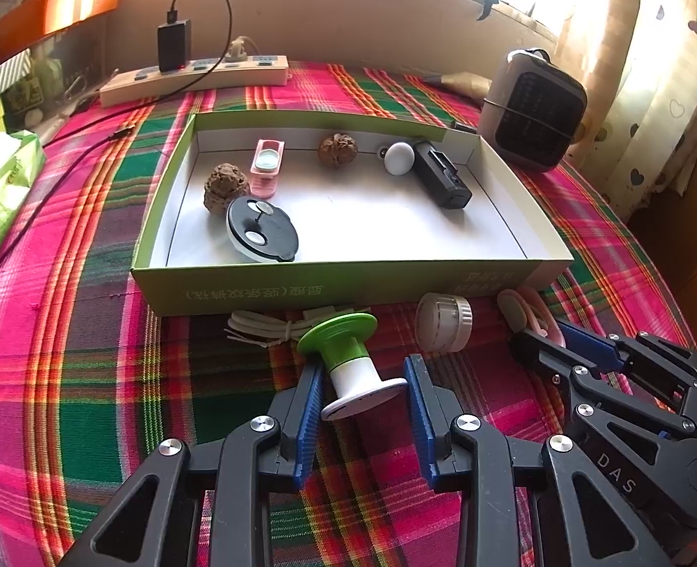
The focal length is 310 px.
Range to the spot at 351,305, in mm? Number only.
148
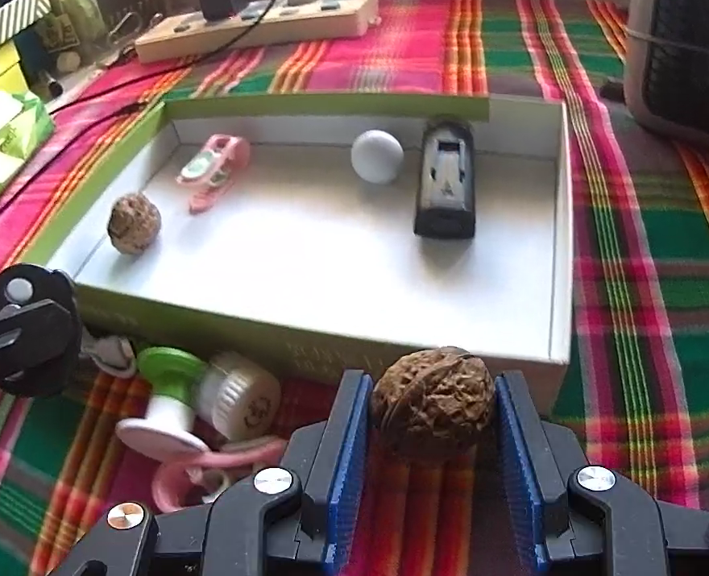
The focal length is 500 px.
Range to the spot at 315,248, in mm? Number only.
221
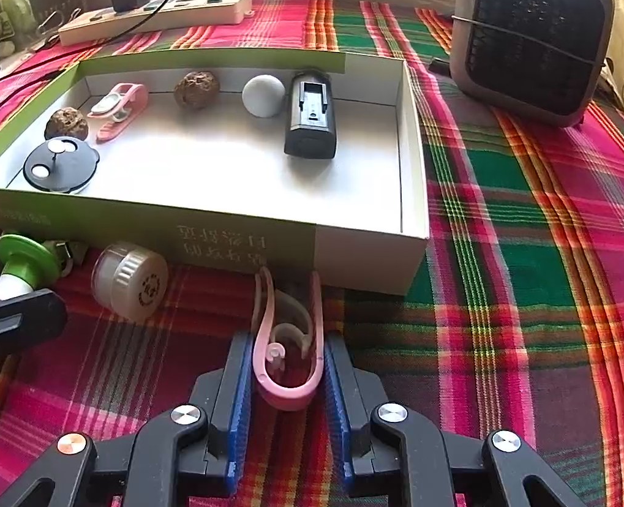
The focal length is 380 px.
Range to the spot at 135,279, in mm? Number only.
118
